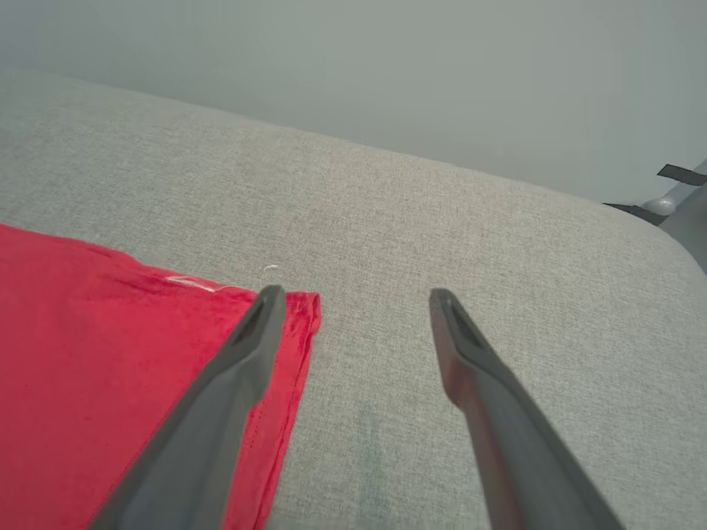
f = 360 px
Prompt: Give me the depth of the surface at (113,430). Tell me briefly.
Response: Somewhere near 0.164 m.

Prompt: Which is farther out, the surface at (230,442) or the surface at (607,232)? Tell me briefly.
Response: the surface at (607,232)

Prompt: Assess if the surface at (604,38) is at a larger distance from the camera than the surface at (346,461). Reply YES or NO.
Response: YES

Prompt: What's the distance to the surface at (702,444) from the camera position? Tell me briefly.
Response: The camera is 0.213 m from the surface at (702,444).

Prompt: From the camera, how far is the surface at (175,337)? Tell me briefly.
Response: Looks like 0.192 m.

